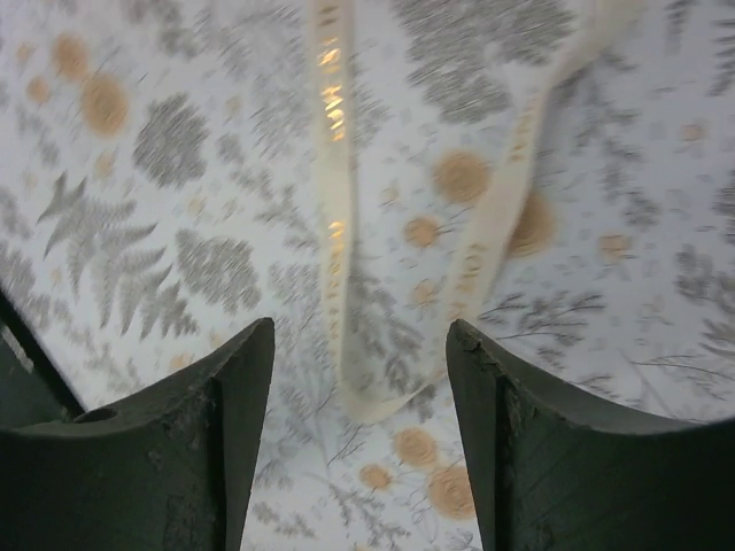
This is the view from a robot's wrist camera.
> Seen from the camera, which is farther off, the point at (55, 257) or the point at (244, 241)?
point at (55, 257)
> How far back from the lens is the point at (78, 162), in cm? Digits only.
32.6
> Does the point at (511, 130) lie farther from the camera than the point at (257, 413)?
yes
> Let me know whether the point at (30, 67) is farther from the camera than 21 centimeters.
yes
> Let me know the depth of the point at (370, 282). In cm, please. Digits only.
28.5
